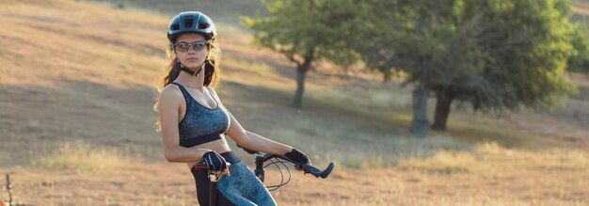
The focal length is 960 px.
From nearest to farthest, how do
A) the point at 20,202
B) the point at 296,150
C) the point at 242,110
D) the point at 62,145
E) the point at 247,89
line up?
1. the point at 296,150
2. the point at 20,202
3. the point at 62,145
4. the point at 242,110
5. the point at 247,89

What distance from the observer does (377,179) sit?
20312 mm

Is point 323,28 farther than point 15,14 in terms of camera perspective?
No

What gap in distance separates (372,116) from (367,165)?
21330mm

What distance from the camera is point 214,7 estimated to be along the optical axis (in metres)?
79.9

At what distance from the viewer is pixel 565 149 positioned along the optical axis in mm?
33969

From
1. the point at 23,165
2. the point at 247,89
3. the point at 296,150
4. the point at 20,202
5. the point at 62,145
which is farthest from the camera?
the point at 247,89

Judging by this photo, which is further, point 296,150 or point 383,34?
point 383,34

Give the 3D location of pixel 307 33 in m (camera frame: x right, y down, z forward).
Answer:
(0.54, -2.95, 40.75)

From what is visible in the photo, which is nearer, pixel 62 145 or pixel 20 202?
pixel 20 202

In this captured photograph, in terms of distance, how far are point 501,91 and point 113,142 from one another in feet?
64.1

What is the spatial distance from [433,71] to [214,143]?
109ft

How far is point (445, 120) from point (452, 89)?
2728mm

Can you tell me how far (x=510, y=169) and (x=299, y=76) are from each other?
19.9 metres

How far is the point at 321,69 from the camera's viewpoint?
2299 inches

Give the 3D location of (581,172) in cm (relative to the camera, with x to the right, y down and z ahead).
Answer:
(666, 162, 2239)

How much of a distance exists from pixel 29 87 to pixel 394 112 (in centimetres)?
2109

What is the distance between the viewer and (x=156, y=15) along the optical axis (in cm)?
6894

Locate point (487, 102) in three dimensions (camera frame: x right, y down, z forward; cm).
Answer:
(803, -4, 4003)

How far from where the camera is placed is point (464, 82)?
126 ft

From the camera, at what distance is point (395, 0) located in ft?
129

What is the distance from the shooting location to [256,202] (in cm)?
531

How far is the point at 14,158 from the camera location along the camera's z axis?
20234mm
